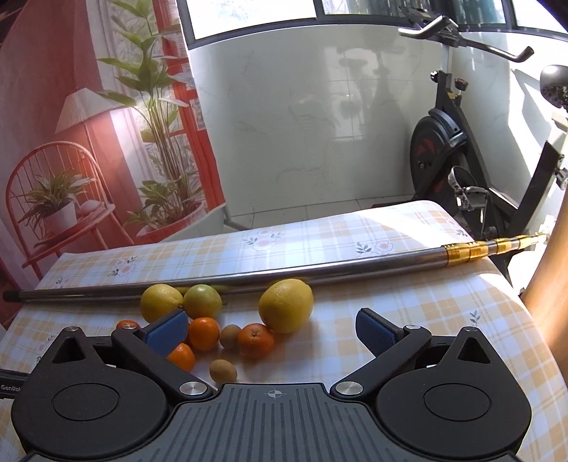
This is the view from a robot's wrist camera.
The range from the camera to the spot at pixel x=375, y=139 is 48.0in.
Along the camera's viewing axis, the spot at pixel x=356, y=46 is 36.9in out.
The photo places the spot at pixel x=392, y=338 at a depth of 3.6in.
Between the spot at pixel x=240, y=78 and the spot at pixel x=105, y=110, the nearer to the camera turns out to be the spot at pixel x=105, y=110.
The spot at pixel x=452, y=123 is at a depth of 28.5in.
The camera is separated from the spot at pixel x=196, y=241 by 18.8in.
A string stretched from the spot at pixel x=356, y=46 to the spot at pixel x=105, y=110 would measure 44.0in.
